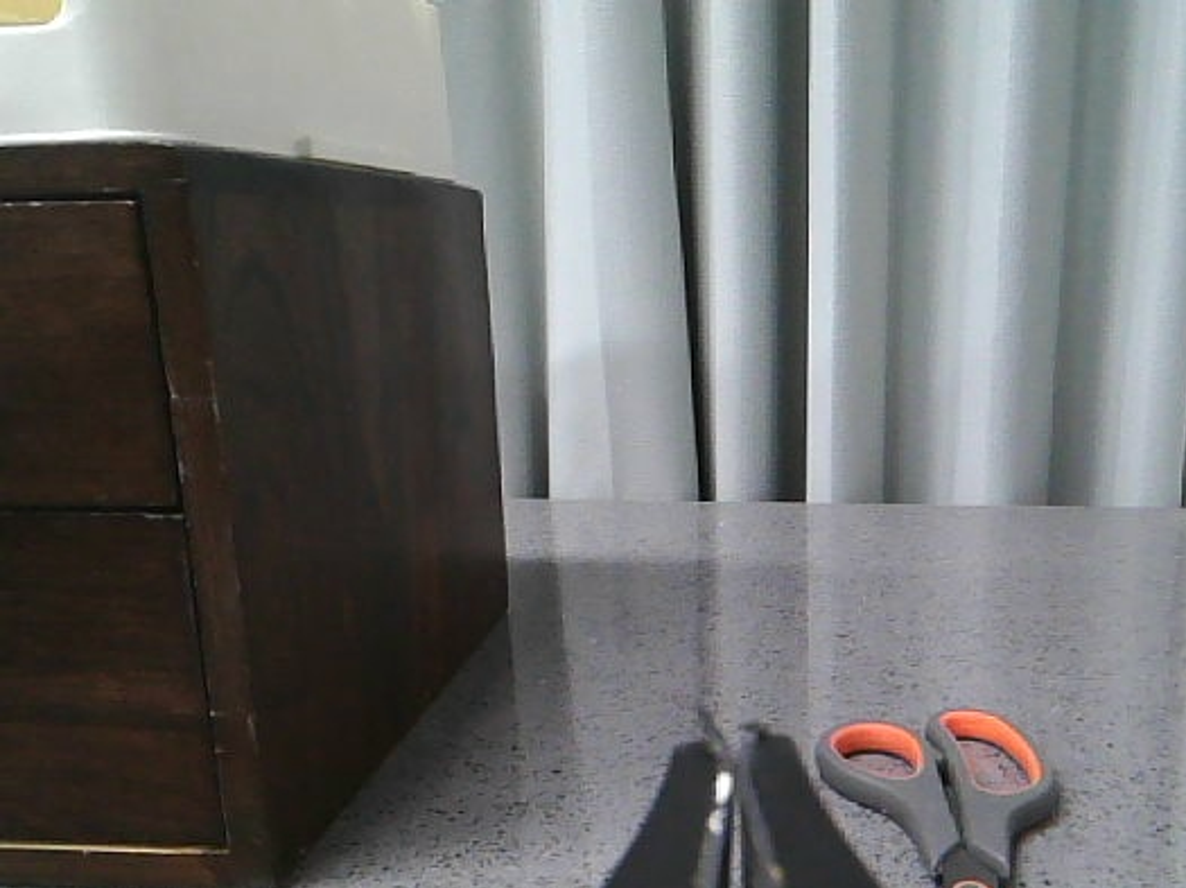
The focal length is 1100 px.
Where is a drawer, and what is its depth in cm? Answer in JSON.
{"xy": [82, 382], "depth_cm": 28.4}
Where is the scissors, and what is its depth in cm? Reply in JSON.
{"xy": [961, 819], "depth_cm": 34.2}
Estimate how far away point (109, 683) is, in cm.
30.6
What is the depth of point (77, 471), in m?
0.290
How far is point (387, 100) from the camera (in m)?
0.413
